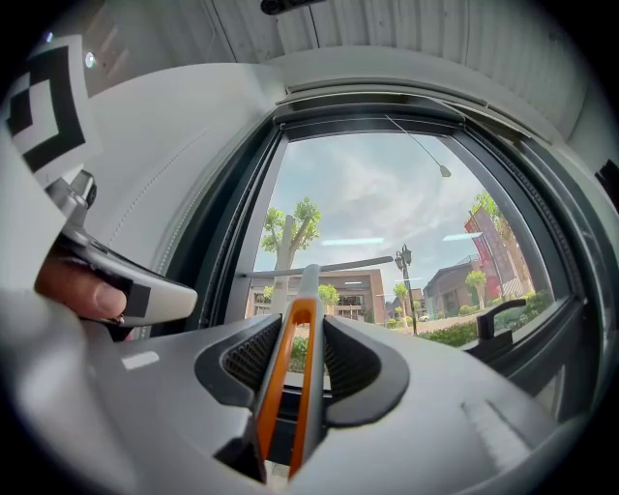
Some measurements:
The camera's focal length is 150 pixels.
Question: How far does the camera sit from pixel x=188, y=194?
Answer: Maybe 19.9 centimeters.

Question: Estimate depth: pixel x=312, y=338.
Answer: 8.1 centimeters.

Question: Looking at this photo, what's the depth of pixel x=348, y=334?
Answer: Approximately 6.7 centimeters.

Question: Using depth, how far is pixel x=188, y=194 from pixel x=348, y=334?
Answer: Approximately 28.7 centimeters.

